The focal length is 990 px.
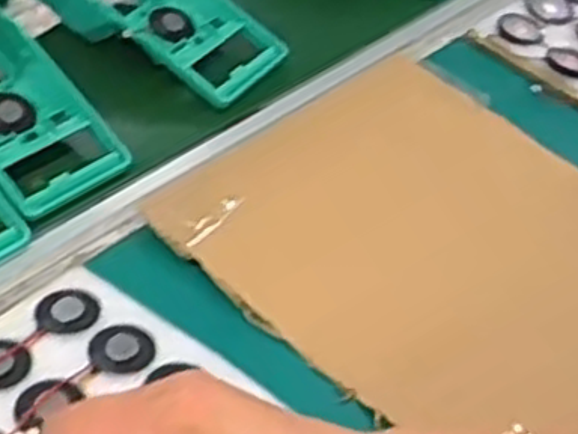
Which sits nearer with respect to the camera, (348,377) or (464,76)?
(464,76)

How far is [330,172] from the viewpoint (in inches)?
31.82

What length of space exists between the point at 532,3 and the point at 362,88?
155 mm

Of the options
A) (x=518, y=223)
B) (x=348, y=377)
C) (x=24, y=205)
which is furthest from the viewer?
(x=348, y=377)

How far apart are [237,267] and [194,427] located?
55.6 centimetres

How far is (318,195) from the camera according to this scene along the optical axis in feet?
2.691

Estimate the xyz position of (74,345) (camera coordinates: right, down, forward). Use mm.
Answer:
(-111, 67, 514)

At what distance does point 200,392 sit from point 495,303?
0.486 meters

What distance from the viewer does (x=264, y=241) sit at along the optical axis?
84.7cm

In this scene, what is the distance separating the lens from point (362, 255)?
0.815 m

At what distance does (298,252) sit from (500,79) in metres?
0.227

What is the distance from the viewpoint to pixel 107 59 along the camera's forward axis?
75.2 centimetres

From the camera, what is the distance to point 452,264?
77.4cm

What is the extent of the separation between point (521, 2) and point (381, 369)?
322mm

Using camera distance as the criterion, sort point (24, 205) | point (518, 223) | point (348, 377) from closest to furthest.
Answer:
point (24, 205)
point (518, 223)
point (348, 377)

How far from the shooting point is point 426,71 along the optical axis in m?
0.726

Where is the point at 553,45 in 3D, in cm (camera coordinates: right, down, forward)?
(19.9, -12.8, 74.9)

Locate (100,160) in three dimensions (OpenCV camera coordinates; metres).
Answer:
(-0.121, -0.036, 0.635)

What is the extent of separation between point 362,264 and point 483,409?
155mm

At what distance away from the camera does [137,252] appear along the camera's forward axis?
0.571 m

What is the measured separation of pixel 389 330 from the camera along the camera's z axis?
2.722ft

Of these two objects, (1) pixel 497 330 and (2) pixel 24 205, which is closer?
(2) pixel 24 205
